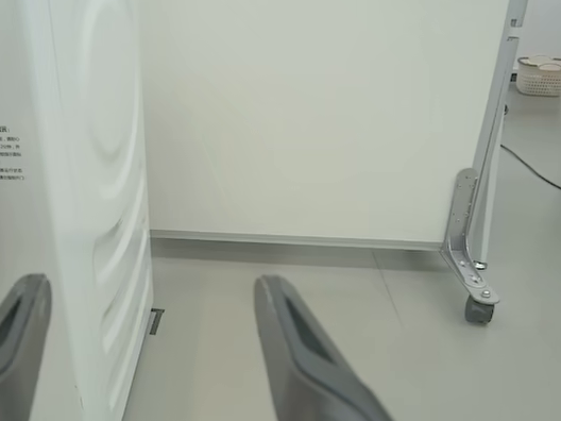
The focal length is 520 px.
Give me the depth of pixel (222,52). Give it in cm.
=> 88.9 cm
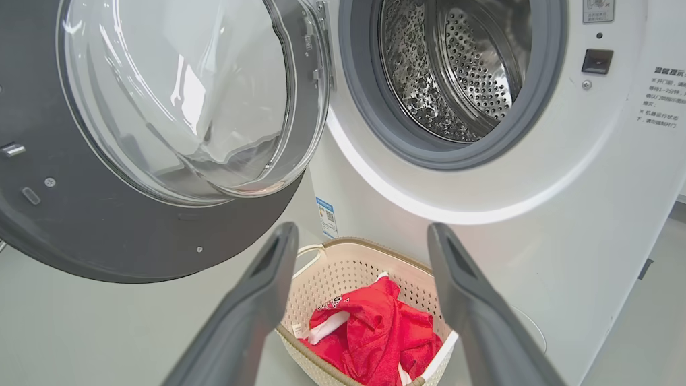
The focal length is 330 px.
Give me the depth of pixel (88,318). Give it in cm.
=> 66.2 cm
